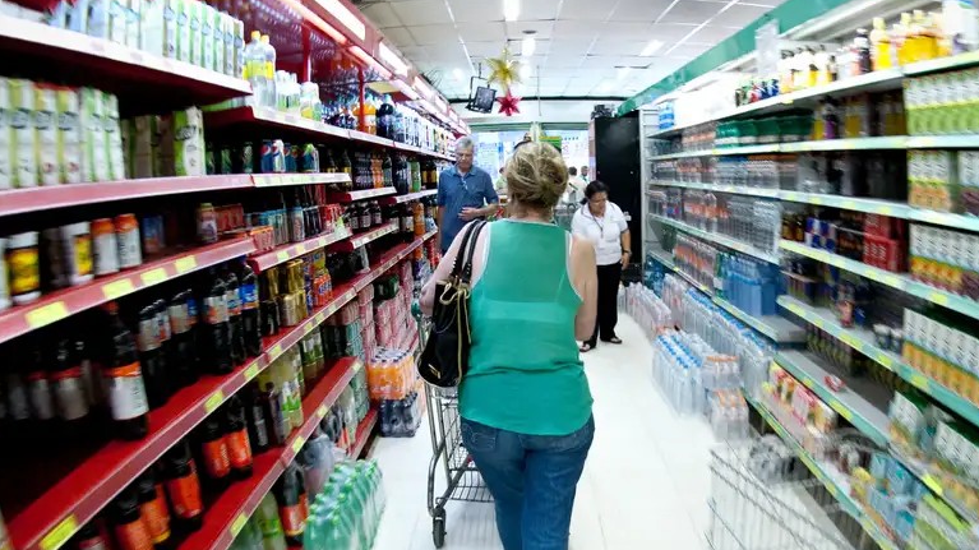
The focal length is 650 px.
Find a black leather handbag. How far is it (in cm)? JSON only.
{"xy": [452, 320], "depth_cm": 202.7}
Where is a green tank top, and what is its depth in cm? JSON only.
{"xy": [525, 336], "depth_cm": 197.2}
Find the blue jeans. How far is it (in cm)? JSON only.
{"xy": [532, 503], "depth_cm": 206.1}
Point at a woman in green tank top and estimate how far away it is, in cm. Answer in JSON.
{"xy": [529, 375], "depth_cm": 198.4}
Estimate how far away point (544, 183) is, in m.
2.002
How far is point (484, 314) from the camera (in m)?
2.000
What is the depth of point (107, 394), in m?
1.683
